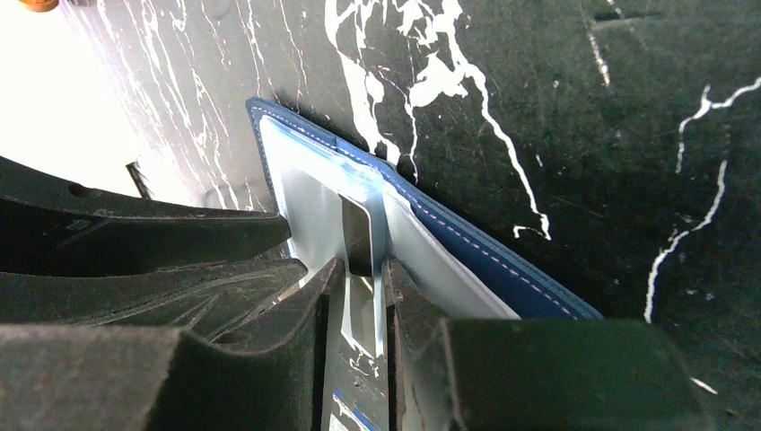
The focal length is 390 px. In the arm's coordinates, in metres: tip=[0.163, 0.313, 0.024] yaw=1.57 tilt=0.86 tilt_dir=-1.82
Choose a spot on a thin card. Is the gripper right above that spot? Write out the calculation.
Thin card: at (357, 235)
Where the gripper would land: (360, 265)
Error right in the image ≈ -0.003 m
Error up in the image ≈ 0.013 m
Image right, in the arm's axes = (cos(yaw), sin(yaw)) = (cos(1.57), sin(1.57)) = (0.001, 1.000)
Image up, in the arm's axes = (-sin(yaw), cos(yaw)) = (-1.000, 0.001)
Move = error right * image right + error up * image up = -0.003 * (0.001, 1.000) + 0.013 * (-1.000, 0.001) = (-0.013, -0.003) m
Target = tip + move = (0.163, 0.313) + (-0.013, -0.003) = (0.150, 0.310) m
Length of the move = sqrt((-0.013)^2 + (-0.003)^2) = 0.013 m
Lined up (within 0.02 m)? 0.013 < 0.02, so yes
